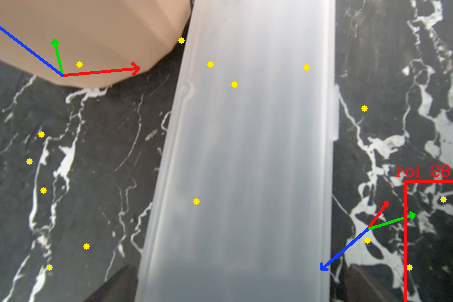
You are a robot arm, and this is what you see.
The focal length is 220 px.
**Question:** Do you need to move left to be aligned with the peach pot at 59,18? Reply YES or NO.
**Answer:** YES

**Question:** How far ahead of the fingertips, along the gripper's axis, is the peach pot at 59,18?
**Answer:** Estimated 0.7 inches.

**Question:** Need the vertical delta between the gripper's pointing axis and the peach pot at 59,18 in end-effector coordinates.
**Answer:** Estimate: 3.7 inches up.

